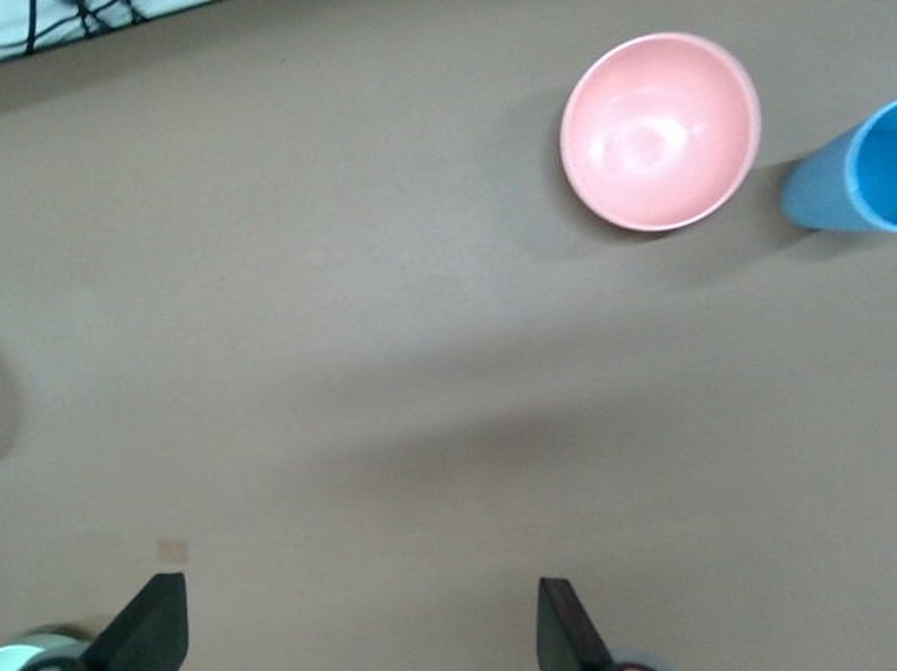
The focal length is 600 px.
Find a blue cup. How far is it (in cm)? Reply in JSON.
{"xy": [840, 188], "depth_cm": 38.0}
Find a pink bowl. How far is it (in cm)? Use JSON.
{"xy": [661, 116], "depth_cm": 45.3}
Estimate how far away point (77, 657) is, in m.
0.112
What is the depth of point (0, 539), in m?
0.575
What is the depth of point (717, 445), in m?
0.499
